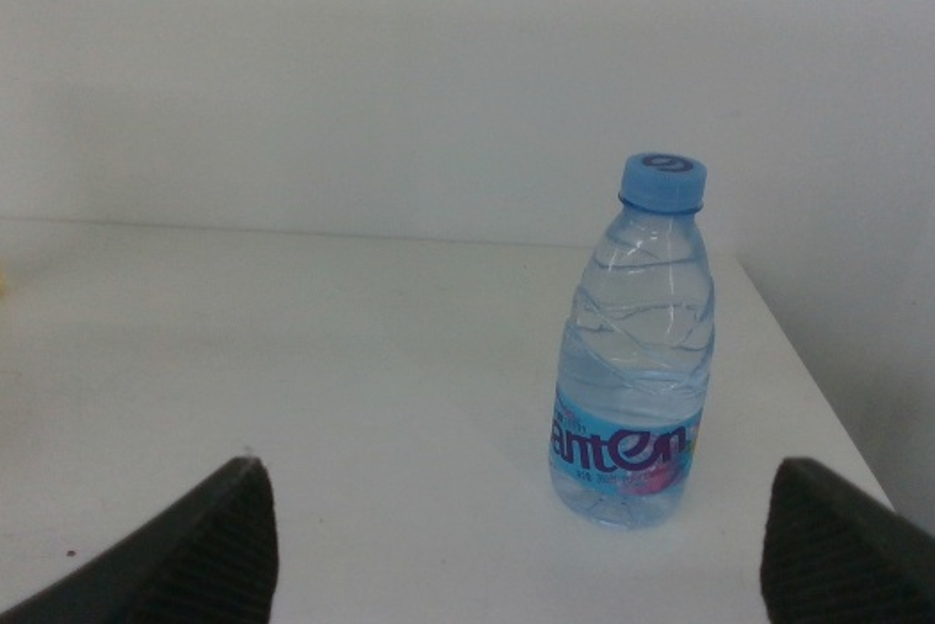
The arm brings its fingertips to the blue cap by translating the gripper 62 millimetres to the right, 9 millimetres up and 202 millimetres forward.
The gripper's remaining advance to be level with the bottle at (634,355) is 203 millimetres.
